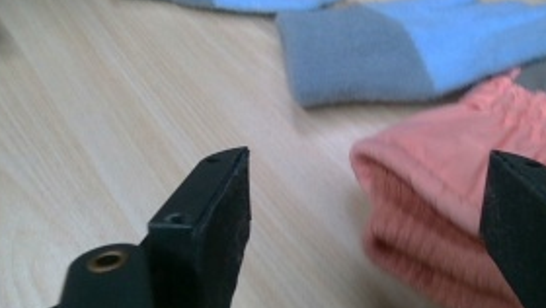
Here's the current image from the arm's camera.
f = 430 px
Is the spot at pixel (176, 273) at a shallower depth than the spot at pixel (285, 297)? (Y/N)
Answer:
Y
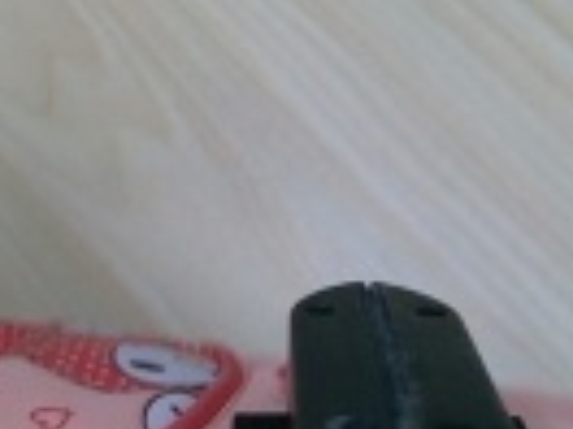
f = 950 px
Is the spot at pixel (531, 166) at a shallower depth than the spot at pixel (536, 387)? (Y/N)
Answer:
N
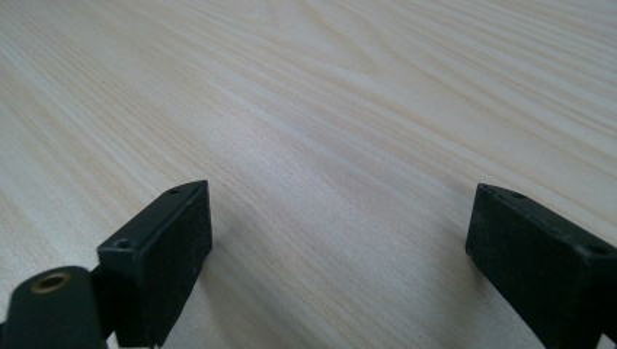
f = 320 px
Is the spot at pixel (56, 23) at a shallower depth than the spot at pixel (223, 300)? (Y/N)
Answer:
N
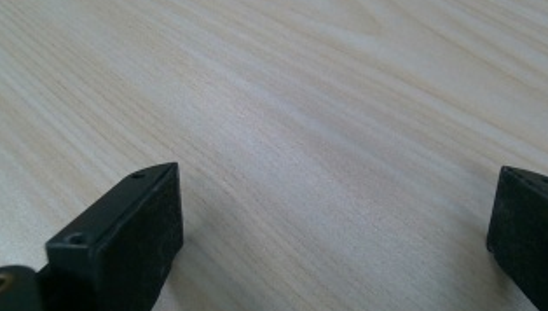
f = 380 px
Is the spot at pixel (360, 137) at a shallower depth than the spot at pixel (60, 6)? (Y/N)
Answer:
Y
